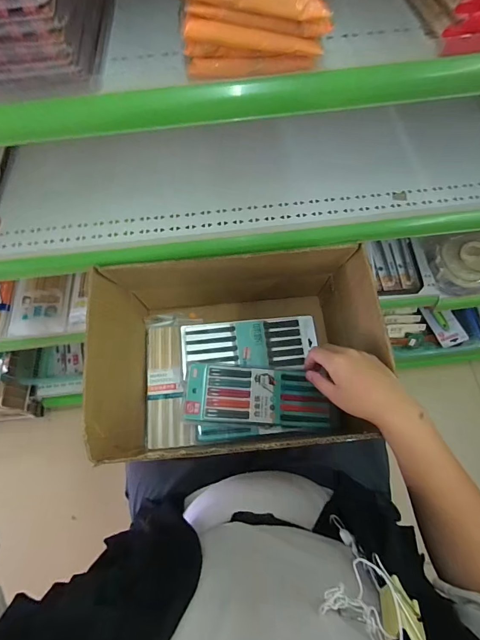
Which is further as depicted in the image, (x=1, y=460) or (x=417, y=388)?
(x=417, y=388)

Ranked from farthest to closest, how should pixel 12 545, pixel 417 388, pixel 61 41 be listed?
pixel 417 388 > pixel 12 545 > pixel 61 41

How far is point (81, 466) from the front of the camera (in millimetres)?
1331

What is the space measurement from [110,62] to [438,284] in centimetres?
83.8

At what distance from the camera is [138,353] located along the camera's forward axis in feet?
2.321

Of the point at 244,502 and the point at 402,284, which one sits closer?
the point at 244,502

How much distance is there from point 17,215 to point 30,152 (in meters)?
0.147

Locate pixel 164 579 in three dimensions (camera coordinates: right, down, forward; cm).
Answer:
(-6.5, 22.6, 31.3)

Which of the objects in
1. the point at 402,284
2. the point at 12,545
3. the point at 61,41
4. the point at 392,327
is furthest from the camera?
the point at 12,545

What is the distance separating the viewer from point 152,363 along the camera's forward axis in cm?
74.5

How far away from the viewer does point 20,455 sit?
1356 millimetres

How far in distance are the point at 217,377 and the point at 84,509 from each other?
0.992 metres

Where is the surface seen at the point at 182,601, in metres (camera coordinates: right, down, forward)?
(-0.046, 0.225, 0.288)

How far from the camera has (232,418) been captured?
66.4 centimetres

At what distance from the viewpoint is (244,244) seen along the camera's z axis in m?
0.530

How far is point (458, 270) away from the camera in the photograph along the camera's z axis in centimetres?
85.8

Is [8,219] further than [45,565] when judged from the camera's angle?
No

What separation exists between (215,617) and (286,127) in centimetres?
67.2

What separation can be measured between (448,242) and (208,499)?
2.667 feet

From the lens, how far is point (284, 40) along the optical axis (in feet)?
0.852

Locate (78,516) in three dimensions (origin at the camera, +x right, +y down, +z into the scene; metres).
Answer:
(-0.588, 0.714, 1.299)

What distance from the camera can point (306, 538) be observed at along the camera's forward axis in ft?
1.281

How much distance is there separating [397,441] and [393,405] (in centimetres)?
4.3
